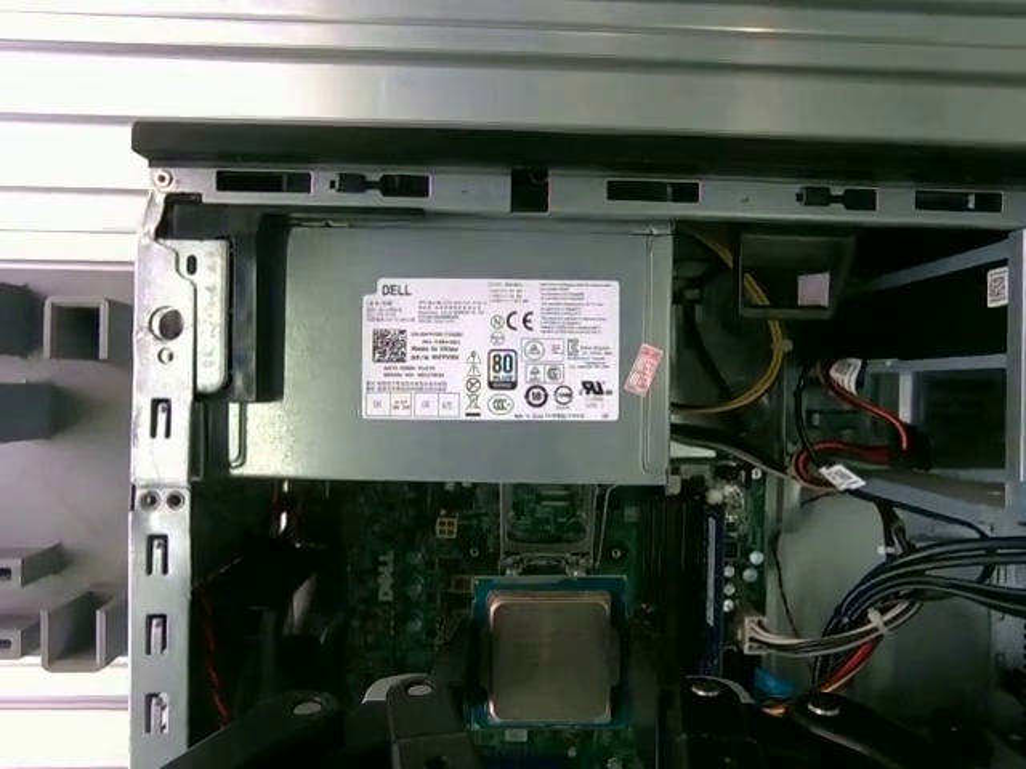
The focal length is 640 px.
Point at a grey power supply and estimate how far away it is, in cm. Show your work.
Pixel: (460, 351)
Opposite edges: (284, 347), (660, 354)
Apparent span = √((660 − 284)² + (354 − 347)²) = 376 px
True span ≈ 11.4 cm
Distance = focal length × true span ÷ apparent span = 640 × 11.4 ÷ 376 = 19.4 cm
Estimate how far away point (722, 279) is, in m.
0.348
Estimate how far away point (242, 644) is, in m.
0.192
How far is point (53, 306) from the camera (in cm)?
29.8
